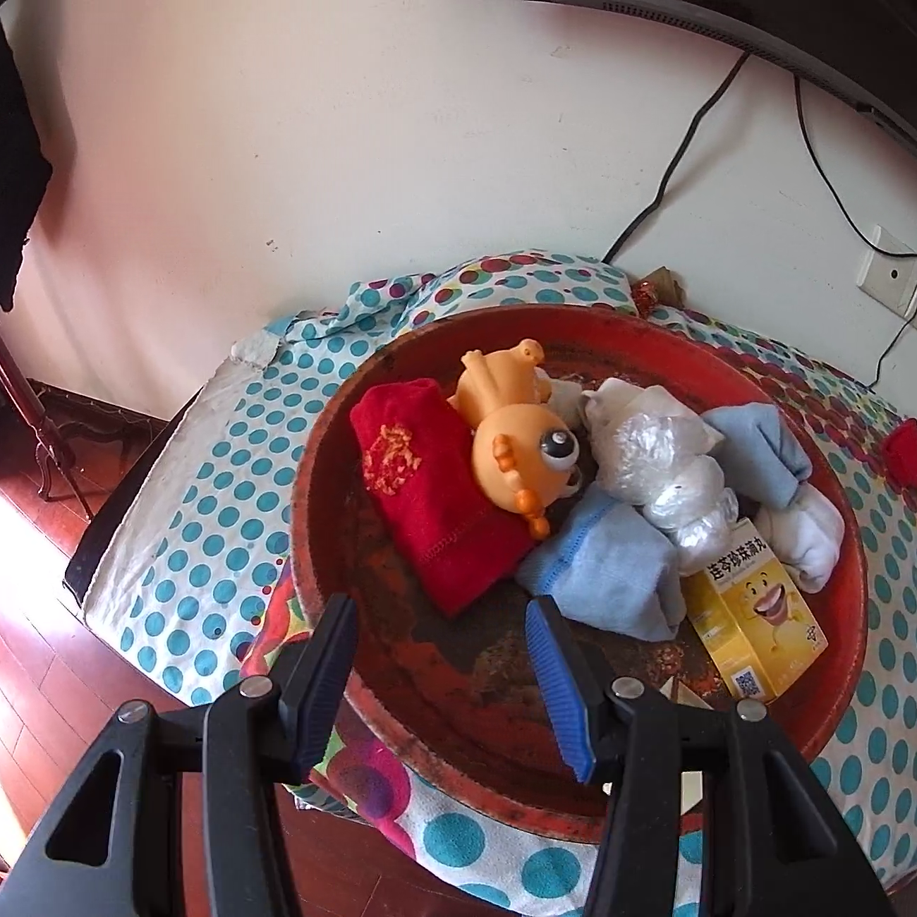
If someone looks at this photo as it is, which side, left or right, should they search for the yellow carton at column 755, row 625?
right
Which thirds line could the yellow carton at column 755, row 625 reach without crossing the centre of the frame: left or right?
right
